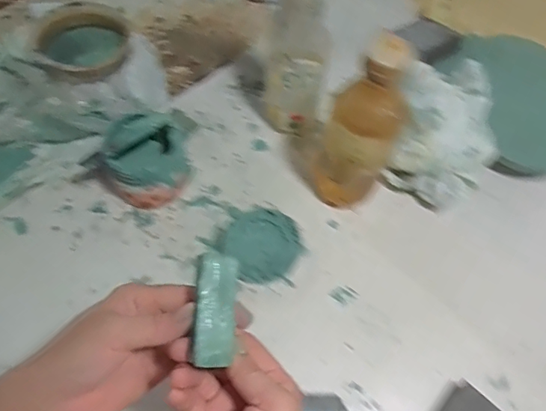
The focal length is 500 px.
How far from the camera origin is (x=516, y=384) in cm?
47.5

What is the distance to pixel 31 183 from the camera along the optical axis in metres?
0.571

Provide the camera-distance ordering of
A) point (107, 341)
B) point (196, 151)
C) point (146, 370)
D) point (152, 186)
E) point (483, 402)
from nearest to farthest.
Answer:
point (107, 341) → point (146, 370) → point (483, 402) → point (152, 186) → point (196, 151)

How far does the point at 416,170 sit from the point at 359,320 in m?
0.176

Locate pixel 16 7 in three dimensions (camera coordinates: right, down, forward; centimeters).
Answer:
(-36.4, -28.1, 71.8)

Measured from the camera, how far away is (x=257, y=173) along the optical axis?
0.594 m

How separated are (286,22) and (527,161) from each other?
1.303 feet

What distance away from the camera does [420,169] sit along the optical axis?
21.41 inches

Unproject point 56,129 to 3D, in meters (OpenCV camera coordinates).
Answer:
(-0.257, -0.091, 0.599)

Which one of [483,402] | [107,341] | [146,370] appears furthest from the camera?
[483,402]

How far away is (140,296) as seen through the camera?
13.51 inches

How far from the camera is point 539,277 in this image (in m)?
0.527

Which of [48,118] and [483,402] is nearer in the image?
[483,402]

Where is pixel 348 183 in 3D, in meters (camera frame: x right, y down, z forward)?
(0.078, -0.023, 0.515)

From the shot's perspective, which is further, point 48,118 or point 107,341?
point 48,118

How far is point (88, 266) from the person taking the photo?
55.6 cm

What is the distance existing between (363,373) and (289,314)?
91mm

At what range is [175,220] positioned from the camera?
0.545m

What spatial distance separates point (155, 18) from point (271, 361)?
0.610 meters

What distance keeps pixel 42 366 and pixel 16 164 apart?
363 mm

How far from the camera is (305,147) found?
606mm

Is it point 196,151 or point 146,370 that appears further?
point 196,151

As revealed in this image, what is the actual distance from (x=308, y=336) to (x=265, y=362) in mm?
158
